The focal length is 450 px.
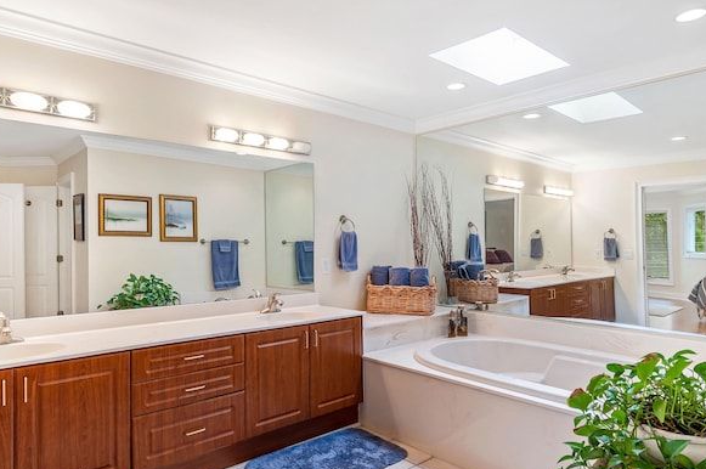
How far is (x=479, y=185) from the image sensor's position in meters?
3.84

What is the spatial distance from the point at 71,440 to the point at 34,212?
1.17 metres

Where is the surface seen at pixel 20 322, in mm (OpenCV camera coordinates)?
(-1641, 435, 2205)

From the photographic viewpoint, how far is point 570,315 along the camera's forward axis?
321 centimetres

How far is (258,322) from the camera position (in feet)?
8.83

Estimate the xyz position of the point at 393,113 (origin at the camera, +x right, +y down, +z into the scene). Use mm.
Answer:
(347, -1045, 3897)

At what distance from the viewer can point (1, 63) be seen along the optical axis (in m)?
2.20

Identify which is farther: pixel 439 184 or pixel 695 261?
pixel 439 184

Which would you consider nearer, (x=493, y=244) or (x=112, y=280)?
(x=112, y=280)

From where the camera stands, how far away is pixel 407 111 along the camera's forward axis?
3.83m

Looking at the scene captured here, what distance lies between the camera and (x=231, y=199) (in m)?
3.04

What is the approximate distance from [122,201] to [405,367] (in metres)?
1.97

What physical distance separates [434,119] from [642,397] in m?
3.38

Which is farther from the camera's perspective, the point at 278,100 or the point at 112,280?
the point at 278,100

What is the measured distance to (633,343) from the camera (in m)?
2.86

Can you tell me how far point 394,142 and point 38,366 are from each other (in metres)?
3.10

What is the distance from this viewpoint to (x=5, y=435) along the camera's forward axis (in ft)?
5.81

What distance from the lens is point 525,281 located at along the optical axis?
11.6 ft

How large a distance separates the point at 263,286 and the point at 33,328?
1332 mm

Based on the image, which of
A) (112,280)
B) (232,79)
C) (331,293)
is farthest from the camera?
(331,293)

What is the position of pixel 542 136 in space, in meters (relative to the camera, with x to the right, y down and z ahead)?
(1.43, -0.74, 3.41)

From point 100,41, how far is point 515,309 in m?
3.30

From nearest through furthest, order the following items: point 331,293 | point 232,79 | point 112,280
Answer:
point 112,280 < point 232,79 < point 331,293
